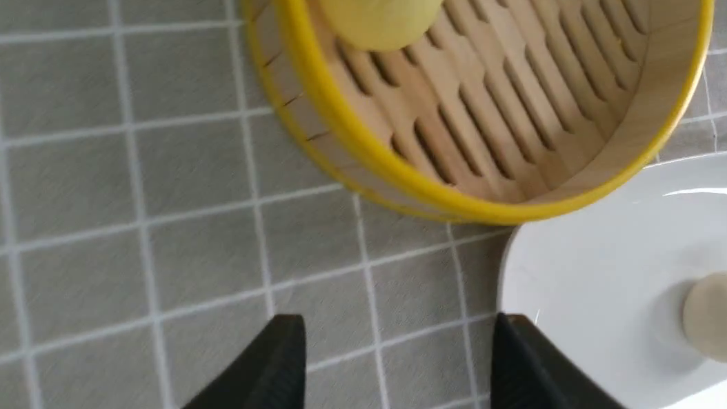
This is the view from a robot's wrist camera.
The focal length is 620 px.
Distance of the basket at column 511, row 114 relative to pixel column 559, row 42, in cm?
5 cm
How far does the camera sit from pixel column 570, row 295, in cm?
32 cm
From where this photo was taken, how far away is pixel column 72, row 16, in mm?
245 mm
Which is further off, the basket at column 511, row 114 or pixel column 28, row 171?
the basket at column 511, row 114
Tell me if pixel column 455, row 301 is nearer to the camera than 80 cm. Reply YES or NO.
YES
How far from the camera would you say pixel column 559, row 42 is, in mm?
295 mm
